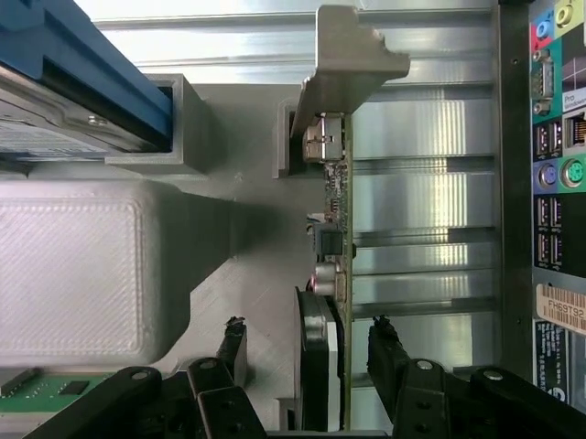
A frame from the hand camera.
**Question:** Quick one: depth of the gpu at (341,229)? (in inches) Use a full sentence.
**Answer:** The photo places the gpu at (341,229) at a depth of 4.8 inches.

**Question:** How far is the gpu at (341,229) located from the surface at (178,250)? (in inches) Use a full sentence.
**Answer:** Measured in 3D, the distance from the gpu at (341,229) to the surface at (178,250) is 2.8 inches.

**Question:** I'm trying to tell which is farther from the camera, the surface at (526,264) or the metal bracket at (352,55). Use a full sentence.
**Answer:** Of the surface at (526,264) and the metal bracket at (352,55), the one farther from the camera is the surface at (526,264).

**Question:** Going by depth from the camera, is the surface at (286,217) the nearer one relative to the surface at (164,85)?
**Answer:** no

